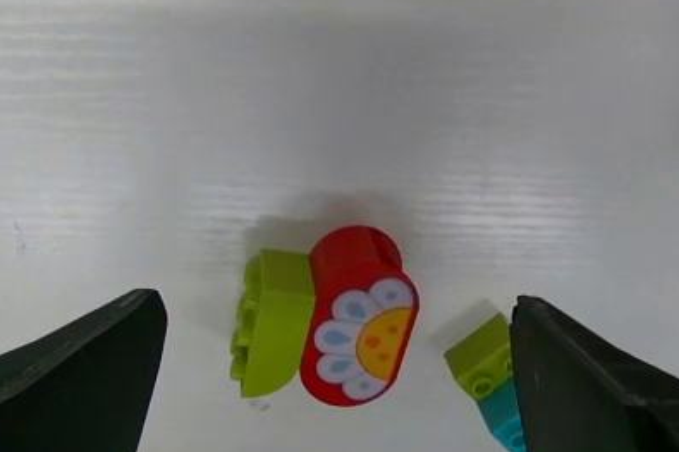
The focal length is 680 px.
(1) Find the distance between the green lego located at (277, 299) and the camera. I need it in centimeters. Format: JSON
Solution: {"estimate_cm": 23.6}
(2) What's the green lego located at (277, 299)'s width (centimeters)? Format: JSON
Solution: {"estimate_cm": 2.7}
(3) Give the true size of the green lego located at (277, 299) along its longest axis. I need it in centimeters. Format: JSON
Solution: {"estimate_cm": 5.4}
